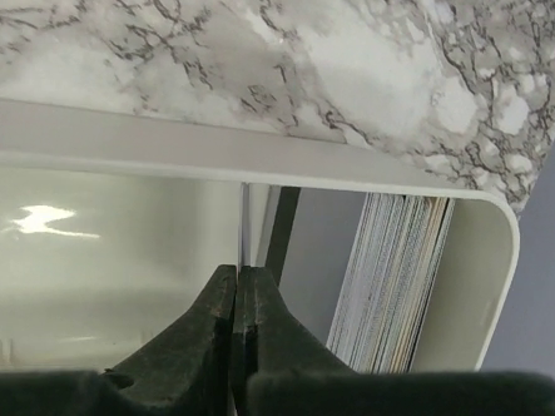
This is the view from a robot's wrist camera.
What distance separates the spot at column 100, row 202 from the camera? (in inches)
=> 7.9 inches
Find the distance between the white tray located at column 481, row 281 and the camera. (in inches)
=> 8.2 inches
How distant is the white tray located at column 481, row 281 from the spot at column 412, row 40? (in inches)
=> 4.4 inches
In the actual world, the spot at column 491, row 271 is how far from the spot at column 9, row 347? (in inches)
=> 7.2 inches
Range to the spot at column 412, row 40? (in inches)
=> 9.7 inches
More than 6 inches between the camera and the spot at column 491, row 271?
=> Yes
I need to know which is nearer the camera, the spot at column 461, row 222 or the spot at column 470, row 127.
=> The spot at column 461, row 222
